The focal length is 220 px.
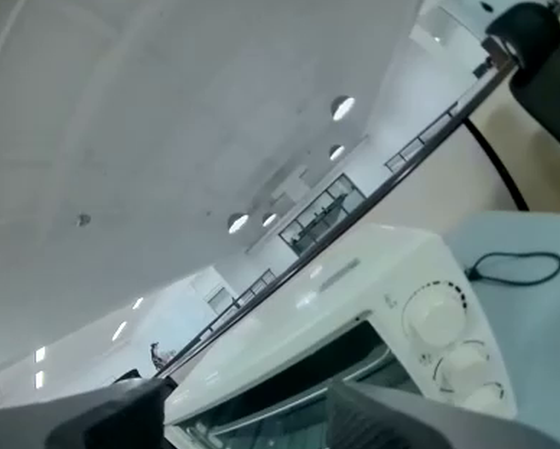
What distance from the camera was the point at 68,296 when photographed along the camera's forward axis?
1.88 meters

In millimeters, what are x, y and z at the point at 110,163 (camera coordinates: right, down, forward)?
(-2165, -908, 2376)

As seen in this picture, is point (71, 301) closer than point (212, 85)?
Yes

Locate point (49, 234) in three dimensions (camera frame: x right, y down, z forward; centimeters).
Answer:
(-313.8, -4.1, 204.8)

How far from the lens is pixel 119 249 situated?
304.6 centimetres

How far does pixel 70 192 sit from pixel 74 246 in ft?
2.87

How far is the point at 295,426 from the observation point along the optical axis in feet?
1.10

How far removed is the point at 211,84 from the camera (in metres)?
2.81

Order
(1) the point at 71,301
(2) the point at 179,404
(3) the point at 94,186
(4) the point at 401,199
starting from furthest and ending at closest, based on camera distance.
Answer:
(3) the point at 94,186 → (1) the point at 71,301 → (4) the point at 401,199 → (2) the point at 179,404

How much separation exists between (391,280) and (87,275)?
357.8 cm

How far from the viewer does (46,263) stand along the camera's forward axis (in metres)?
1.90

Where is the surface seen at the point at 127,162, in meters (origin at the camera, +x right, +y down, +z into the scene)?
(-2.042, -0.953, 2.593)

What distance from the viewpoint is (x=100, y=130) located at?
2.02 m

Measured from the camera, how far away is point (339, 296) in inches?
6.81

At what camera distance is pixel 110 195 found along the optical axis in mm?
2644

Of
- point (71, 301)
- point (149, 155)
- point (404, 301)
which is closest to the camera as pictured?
point (404, 301)

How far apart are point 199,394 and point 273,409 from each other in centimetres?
9.7

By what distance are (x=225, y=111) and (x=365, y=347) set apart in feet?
12.49

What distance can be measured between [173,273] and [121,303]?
131.0 centimetres

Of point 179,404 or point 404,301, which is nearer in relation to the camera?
point 404,301

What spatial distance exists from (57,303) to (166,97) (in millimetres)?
2958

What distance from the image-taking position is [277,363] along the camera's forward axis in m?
0.17

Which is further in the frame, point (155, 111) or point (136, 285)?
point (136, 285)
